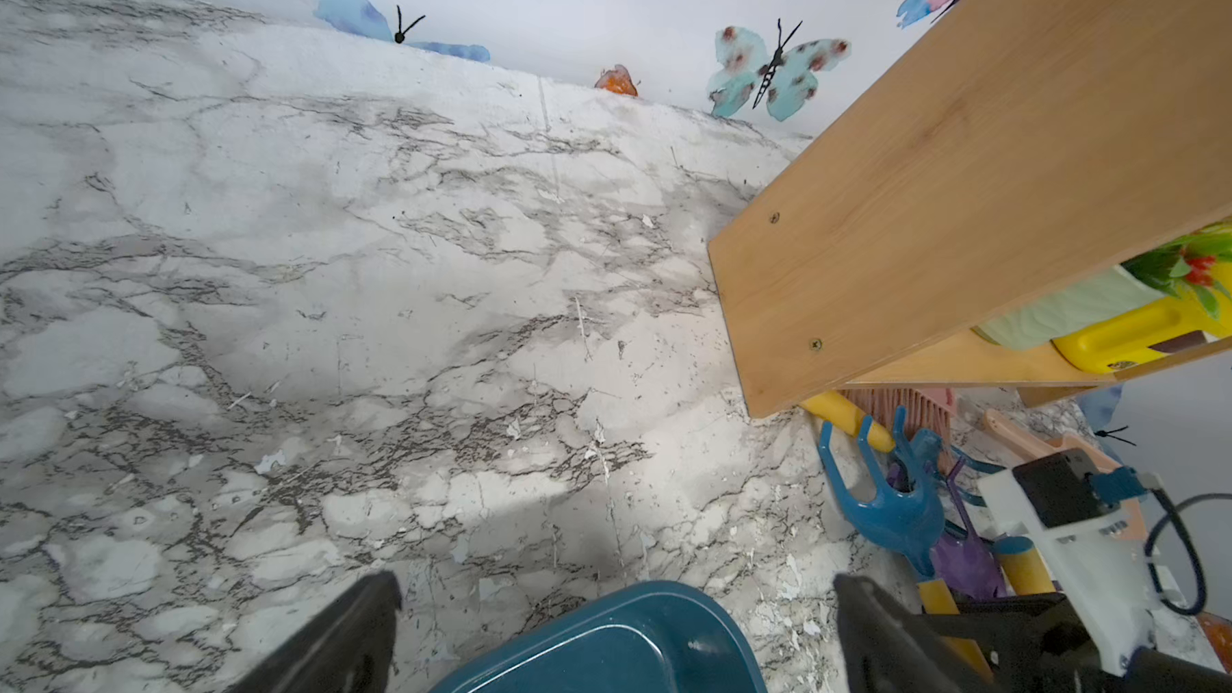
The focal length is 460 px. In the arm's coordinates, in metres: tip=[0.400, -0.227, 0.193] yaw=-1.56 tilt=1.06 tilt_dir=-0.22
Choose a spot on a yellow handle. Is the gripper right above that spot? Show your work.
Yellow handle: pixel (831, 407)
Where the gripper would land: (483, 618)
Error right in the image: about 0.230 m
Error up in the image: about 0.128 m
Image right, in the arm's axes = (cos(yaw), sin(yaw)) = (cos(-1.56), sin(-1.56)) = (0.011, -1.000)
Image up, in the arm's axes = (-sin(yaw), cos(yaw)) = (1.000, 0.011)
Move = error right * image right + error up * image up = 0.230 * (0.011, -1.000) + 0.128 * (1.000, 0.011) = (0.131, -0.229) m
Target = tip + move = (0.400, -0.227) + (0.131, -0.229) = (0.531, -0.456) m
Distance to move = sqrt(0.131^2 + (-0.229)^2) = 0.264 m
Lined up (within 0.02 m)? 0.264 >= 0.02, so no
